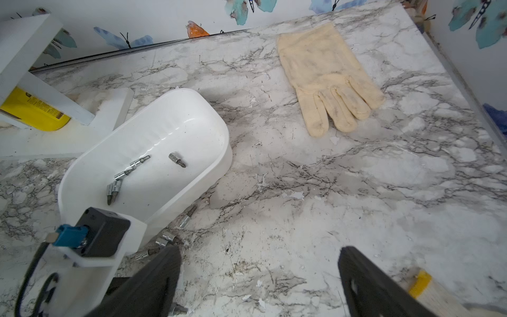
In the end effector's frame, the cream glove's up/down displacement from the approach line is 65 millimeters up.
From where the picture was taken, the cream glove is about 326 millimeters away.
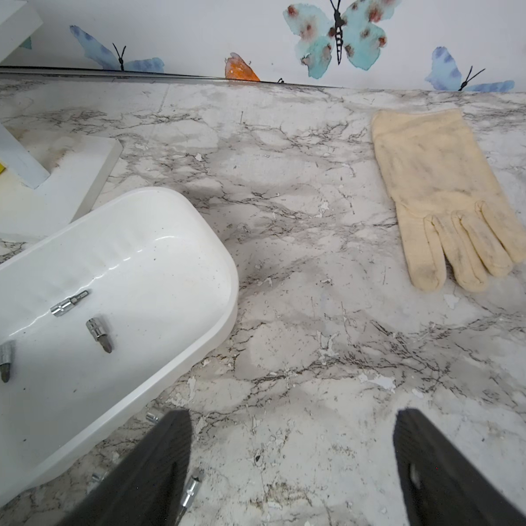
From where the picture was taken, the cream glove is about 339 millimeters away.
